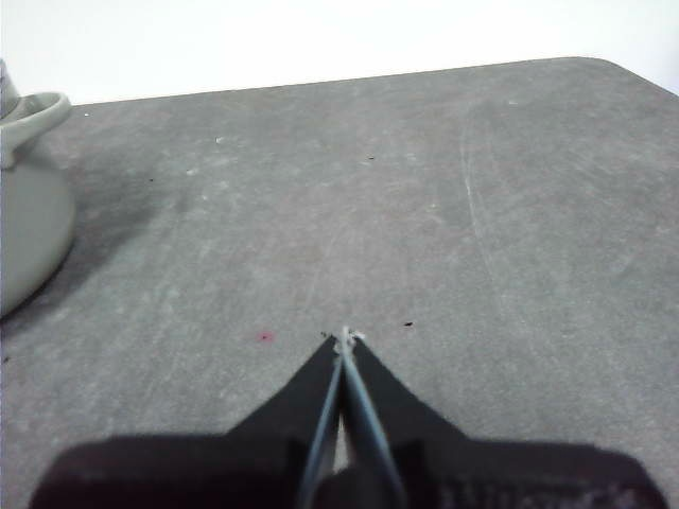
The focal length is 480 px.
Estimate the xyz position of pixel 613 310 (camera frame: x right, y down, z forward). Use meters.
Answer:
(0.163, 0.035, 0.295)

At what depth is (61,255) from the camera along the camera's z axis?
351 millimetres

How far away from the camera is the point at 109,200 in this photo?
0.459m

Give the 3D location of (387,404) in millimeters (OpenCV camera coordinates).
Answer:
(7, 28, 90)

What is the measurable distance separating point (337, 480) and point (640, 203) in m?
0.386

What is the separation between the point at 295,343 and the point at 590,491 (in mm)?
248

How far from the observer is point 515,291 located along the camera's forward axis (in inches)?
12.44

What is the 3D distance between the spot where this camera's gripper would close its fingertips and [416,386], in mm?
139

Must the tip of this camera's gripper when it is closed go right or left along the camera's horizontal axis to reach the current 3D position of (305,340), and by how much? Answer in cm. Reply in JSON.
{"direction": "left", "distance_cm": 2.6}

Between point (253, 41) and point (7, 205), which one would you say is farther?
point (253, 41)

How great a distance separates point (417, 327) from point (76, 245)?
0.962 ft

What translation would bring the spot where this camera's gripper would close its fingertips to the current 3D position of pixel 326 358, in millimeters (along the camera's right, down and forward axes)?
(-5, -2, -24)

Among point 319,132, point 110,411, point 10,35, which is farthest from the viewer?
point 10,35

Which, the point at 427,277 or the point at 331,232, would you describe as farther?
the point at 331,232

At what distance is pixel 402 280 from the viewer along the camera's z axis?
33.3 cm

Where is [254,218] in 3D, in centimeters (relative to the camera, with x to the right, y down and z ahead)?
(-8.2, -3.0, 41.5)

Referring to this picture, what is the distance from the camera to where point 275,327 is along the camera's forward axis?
0.999ft

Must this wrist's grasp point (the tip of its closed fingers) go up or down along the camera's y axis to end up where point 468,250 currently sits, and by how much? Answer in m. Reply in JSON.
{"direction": "up", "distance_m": 0.028}

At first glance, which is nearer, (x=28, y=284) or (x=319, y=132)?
(x=28, y=284)

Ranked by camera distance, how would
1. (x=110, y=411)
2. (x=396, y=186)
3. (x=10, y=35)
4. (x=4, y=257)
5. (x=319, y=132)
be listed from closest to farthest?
(x=110, y=411) < (x=4, y=257) < (x=396, y=186) < (x=319, y=132) < (x=10, y=35)

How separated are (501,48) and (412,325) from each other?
0.575 m

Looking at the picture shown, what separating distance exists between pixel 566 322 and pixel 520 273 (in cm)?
5.1

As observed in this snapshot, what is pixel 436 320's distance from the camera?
11.77 inches

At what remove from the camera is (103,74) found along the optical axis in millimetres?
700

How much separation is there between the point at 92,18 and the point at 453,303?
0.645 metres

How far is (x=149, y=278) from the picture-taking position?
35.6cm

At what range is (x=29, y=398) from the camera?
27.2 cm
